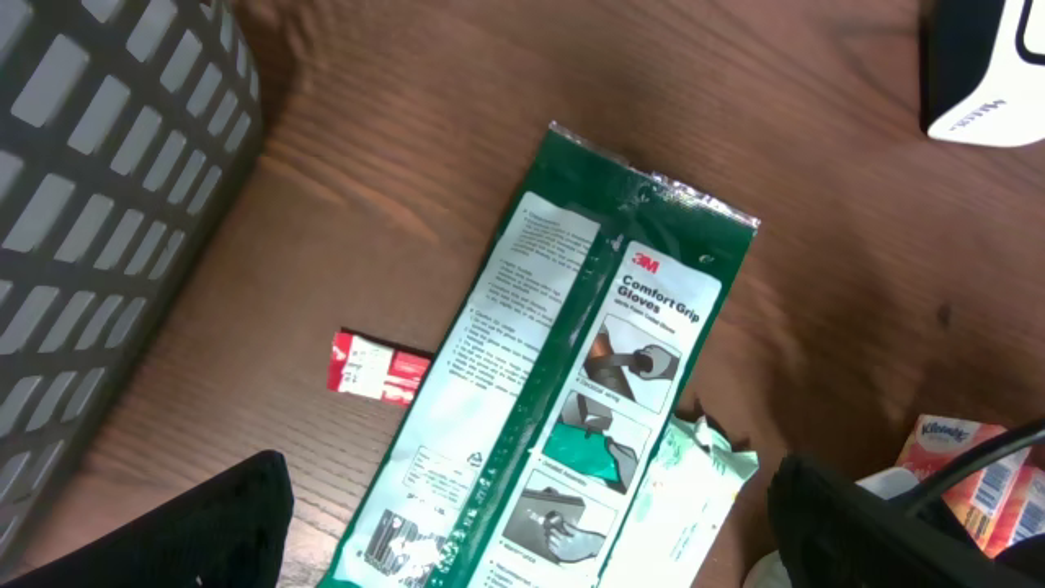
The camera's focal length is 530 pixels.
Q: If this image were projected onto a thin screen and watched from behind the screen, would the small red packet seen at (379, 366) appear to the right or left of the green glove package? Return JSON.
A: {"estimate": "right"}
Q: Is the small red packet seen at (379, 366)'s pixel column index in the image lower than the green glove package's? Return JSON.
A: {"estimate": "yes"}
